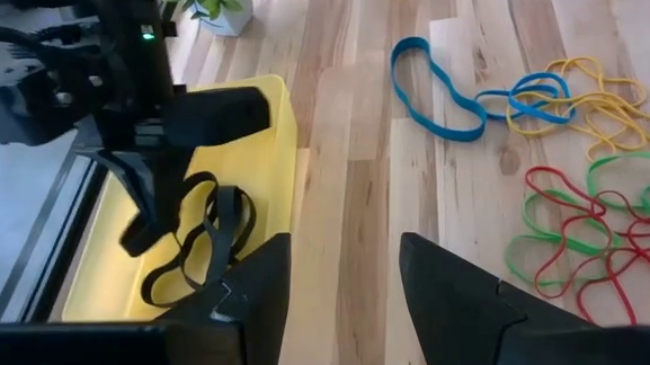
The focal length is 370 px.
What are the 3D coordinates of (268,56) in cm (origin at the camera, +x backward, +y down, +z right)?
(-49.6, -17.0, -7.6)

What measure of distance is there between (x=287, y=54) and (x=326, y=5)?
9.9cm

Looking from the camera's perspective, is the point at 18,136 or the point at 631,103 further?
the point at 631,103

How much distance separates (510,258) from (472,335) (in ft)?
0.880

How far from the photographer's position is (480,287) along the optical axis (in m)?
0.071

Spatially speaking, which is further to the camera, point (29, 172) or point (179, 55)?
point (29, 172)

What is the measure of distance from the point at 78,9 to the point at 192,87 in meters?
0.305

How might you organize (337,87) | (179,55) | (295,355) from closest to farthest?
(295,355) < (337,87) < (179,55)

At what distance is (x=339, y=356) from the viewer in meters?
0.300

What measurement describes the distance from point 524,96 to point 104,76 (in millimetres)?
364

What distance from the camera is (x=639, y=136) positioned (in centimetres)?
32.0

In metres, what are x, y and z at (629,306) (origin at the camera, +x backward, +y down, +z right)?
(-0.264, 0.090, 0.221)

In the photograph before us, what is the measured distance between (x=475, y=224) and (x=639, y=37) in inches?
10.15

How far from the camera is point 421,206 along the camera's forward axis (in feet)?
1.122

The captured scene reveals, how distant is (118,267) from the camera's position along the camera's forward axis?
369mm

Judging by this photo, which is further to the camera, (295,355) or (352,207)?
(352,207)

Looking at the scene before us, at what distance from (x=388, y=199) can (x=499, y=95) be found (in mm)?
160

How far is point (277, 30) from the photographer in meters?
0.516

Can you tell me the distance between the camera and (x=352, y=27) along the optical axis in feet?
1.576

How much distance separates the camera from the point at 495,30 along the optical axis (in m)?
0.417

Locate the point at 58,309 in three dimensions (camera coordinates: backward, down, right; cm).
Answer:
(-38.6, 13.8, -29.1)

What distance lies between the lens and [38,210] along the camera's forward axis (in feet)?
6.049

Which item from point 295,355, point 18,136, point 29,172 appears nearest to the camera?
point 18,136
